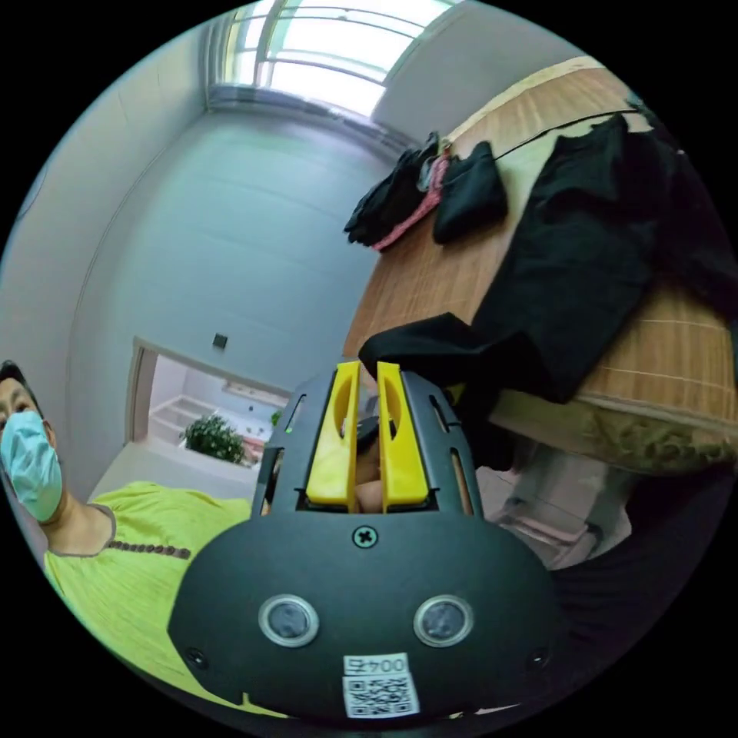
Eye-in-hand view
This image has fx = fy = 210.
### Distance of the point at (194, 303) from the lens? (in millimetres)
1438 millimetres, roughly.

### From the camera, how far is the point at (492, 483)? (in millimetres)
Approximately 849 millimetres.

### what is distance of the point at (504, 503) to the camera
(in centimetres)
It's roughly 74.4 centimetres from the lens.

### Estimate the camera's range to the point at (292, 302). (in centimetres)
178.1 centimetres or so.

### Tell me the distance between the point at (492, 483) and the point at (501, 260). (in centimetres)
93.6 centimetres

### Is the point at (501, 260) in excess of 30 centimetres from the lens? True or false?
true

